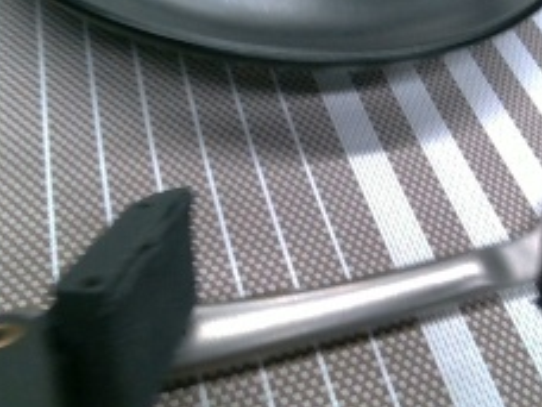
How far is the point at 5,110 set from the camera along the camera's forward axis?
0.143 metres

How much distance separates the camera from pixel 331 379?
0.111m

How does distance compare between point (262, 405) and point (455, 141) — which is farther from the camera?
point (455, 141)

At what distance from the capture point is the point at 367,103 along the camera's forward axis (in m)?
0.153

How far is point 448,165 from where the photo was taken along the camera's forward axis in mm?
143

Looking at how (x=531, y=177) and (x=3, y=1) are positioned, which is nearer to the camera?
(x=531, y=177)

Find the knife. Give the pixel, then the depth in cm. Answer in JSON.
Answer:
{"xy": [343, 305], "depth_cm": 11.6}

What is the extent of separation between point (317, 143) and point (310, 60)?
2.8 cm

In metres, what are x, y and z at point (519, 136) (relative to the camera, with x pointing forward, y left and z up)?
(0.150, -0.076, 0.020)

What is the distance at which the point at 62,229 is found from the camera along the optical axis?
126 mm

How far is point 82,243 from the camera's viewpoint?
124mm

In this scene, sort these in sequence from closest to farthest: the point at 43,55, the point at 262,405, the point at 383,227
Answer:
the point at 262,405 < the point at 383,227 < the point at 43,55

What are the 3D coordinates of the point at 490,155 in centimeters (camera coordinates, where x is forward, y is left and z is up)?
(14.6, -6.5, 1.4)

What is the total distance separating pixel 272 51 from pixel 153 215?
2.19 inches

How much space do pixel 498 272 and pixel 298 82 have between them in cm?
7.9

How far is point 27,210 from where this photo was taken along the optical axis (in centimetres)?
12.8

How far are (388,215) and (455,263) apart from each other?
2.1 centimetres

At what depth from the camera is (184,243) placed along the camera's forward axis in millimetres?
89
